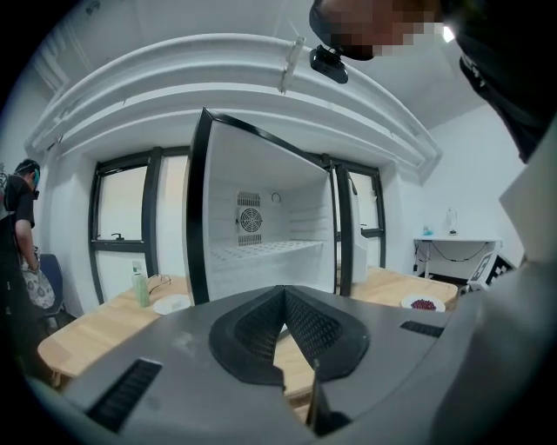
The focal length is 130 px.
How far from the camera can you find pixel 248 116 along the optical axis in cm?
83.1

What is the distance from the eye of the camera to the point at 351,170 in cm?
141.7

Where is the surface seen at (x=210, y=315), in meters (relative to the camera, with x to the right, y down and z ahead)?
(-0.041, 0.054, 0.062)

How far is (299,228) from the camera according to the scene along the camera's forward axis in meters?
0.509

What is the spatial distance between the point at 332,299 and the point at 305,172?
0.378m

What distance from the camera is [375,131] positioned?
3.474ft

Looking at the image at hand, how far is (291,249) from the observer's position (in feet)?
1.083

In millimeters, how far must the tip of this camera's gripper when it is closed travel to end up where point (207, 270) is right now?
124

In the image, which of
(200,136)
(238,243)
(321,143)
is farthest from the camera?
(321,143)

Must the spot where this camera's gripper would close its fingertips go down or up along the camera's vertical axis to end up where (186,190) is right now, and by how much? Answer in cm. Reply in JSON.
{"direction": "up", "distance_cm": 9.6}

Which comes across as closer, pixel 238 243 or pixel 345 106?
pixel 238 243

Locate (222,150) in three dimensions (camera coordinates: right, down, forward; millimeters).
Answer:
(-123, -151, 243)

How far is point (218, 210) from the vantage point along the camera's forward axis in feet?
1.223

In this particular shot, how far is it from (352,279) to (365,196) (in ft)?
4.816

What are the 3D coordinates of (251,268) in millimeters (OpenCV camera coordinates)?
(-100, 159, 436)

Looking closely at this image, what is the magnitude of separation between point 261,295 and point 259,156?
11.60 inches

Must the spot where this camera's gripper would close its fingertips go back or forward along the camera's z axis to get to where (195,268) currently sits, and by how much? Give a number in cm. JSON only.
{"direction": "forward", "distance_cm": 4.3}

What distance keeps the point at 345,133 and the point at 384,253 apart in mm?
1563

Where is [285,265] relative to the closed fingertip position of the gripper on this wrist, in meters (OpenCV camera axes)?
(0.009, 0.128, 0.428)

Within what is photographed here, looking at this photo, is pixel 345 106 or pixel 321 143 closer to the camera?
pixel 345 106

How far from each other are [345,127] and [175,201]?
1730mm

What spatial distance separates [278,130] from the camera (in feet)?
3.044

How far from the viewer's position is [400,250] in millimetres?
1288

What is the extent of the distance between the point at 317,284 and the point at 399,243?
1.602m

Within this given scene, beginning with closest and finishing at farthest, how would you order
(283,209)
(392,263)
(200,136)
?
(200,136)
(283,209)
(392,263)

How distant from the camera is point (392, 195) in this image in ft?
4.506

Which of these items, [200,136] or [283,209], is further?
[283,209]
